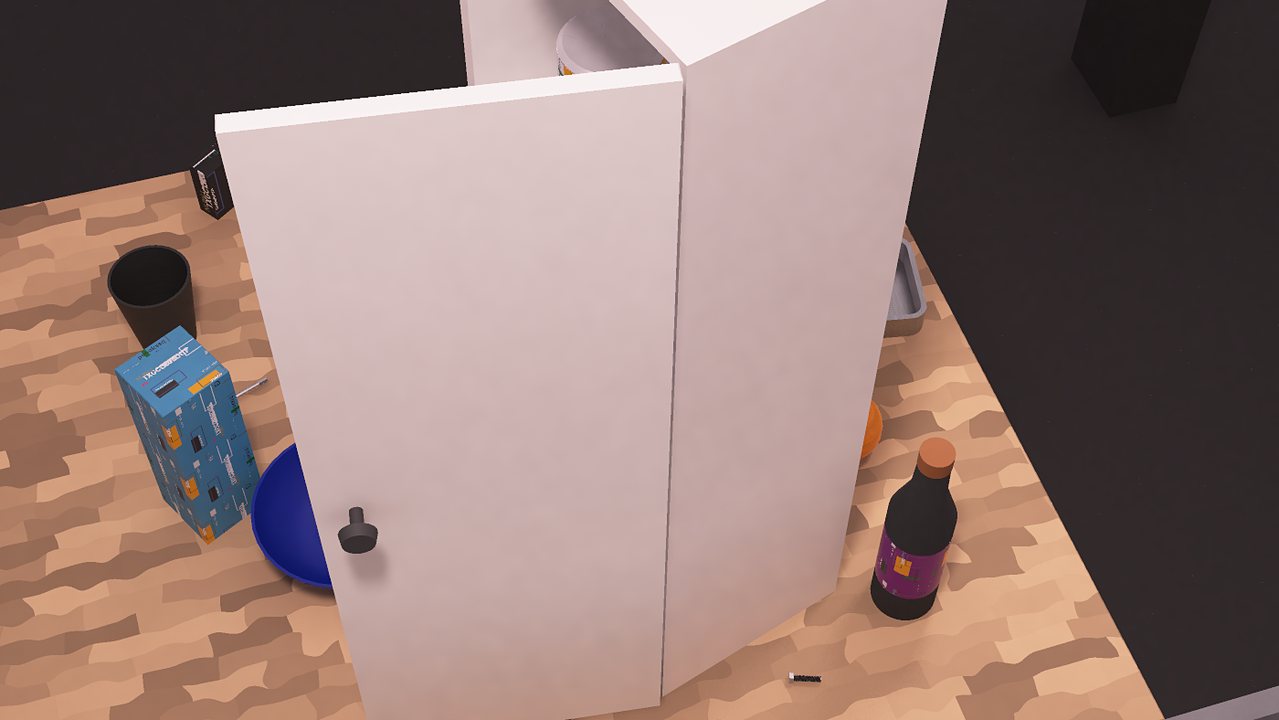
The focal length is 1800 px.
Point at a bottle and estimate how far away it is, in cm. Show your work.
Location: (916, 536)
Edges: (885, 520), (952, 536)
Apparent size = √((952 - 885)² + (536 - 520)²) = 69 px
Real size ≈ 5.8 cm
Depth = focal length · real size / apparent size = 1800 · 5.8 / 69 = 151.3 cm
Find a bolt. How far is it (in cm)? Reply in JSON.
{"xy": [803, 678], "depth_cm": 160.3}
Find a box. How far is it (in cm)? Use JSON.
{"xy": [192, 432], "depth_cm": 156.5}
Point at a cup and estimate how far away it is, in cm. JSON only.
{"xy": [153, 286], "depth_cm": 181.5}
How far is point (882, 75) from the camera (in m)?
1.10
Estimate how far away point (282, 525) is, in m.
1.68
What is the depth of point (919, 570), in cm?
157.4
